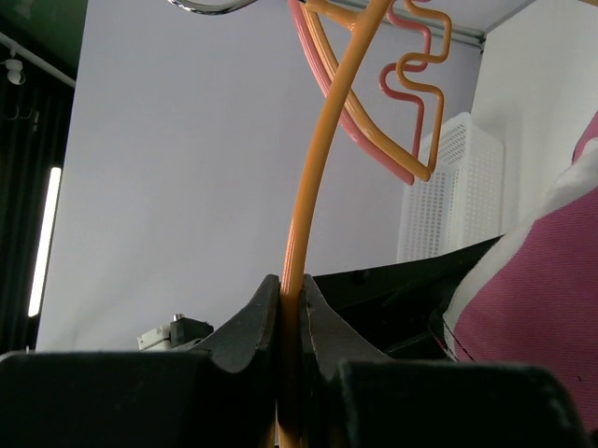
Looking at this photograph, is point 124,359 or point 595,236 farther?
point 595,236

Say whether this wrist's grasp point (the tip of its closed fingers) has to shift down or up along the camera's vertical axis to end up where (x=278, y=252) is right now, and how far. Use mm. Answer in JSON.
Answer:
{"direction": "down", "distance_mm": 44}

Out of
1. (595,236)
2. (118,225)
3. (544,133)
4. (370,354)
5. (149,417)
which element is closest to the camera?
(149,417)

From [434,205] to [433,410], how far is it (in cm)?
93.3

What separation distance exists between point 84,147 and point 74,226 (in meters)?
0.19

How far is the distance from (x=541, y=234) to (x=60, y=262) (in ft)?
3.27

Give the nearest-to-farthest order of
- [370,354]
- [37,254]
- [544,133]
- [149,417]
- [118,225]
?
[149,417], [370,354], [544,133], [118,225], [37,254]

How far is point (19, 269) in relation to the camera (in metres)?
2.60

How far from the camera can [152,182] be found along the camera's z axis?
87.5cm

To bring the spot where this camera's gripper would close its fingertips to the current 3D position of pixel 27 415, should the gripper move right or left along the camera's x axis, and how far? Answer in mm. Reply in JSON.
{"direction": "left", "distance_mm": 19}

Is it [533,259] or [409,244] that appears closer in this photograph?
[533,259]

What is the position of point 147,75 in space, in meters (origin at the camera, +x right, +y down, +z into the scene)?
(-0.355, -0.356, 0.849)

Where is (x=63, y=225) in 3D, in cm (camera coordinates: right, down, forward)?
(-56.1, -0.4, 86.2)

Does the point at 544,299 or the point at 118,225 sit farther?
the point at 118,225

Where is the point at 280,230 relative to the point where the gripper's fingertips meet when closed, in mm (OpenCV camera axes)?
(-42, -13, 774)

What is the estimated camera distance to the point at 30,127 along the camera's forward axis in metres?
2.41

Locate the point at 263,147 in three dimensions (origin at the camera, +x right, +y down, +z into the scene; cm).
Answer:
(-8.8, -19.4, 89.7)

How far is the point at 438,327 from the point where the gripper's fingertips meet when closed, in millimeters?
65

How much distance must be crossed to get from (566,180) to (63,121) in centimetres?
326.9

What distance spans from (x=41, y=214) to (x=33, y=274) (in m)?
0.48

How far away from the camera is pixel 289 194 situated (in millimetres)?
916

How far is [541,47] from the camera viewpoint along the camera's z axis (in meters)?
0.67

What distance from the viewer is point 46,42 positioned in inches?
86.22

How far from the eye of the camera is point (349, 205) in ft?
3.10

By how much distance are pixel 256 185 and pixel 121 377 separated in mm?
884

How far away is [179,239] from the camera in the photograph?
895mm

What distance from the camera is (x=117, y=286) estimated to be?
0.89 metres
